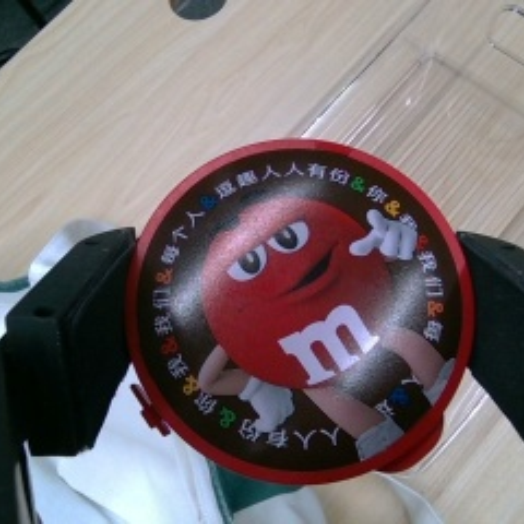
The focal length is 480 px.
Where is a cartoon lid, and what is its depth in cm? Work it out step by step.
Position in the image: (302, 300)
Endpoints: (127, 311), (472, 311)
Span in the image = 472 - 127 = 345 px
Actual span ~ 6.1 cm
Depth = focal length * actual span / span in the image = 480 * 6.1 / 345 = 8.5 cm
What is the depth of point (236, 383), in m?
0.08
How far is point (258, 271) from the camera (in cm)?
8.4
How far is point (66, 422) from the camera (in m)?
0.07
